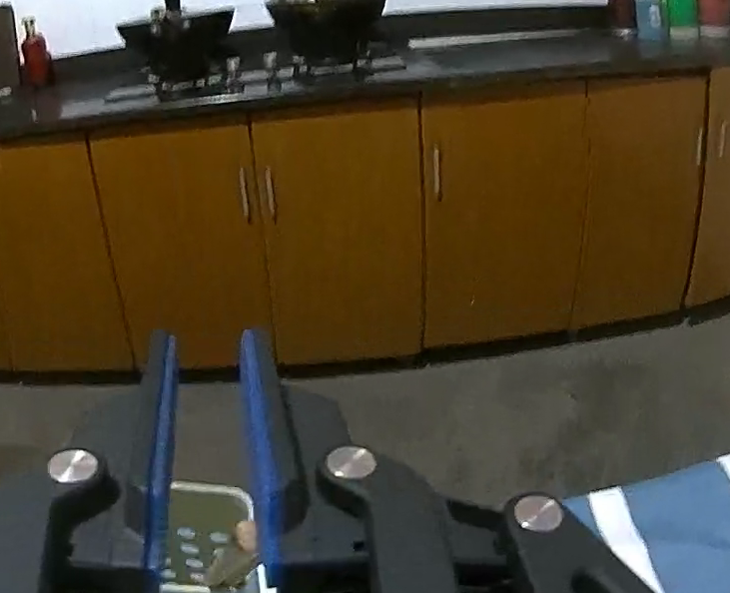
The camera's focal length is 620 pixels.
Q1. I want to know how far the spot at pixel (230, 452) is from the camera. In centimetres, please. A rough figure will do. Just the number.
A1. 139

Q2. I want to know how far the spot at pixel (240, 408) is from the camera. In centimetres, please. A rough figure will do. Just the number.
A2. 153

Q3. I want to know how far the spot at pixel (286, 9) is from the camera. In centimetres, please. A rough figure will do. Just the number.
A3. 140

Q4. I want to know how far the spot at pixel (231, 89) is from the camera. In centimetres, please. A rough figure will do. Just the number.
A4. 131

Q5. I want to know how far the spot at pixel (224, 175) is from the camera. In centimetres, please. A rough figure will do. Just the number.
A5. 134

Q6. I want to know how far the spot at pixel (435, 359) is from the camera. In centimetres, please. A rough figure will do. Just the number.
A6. 170

